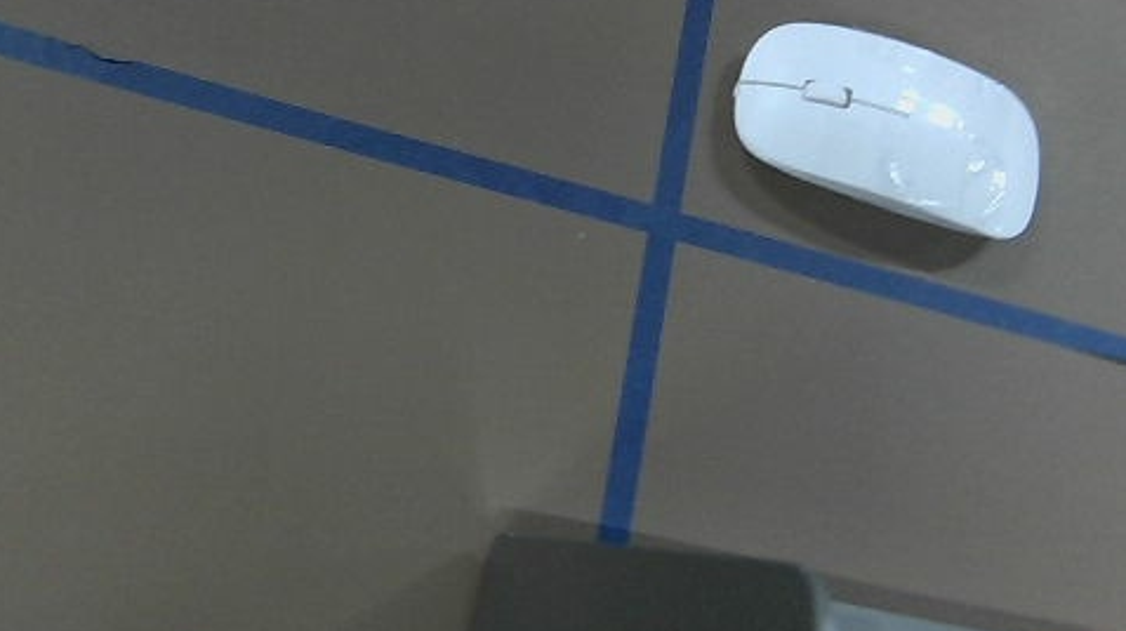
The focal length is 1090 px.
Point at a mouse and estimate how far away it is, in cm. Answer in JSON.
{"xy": [863, 114], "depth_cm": 36.3}
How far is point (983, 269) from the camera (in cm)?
38.2
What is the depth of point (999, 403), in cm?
36.9
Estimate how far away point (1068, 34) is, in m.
0.418
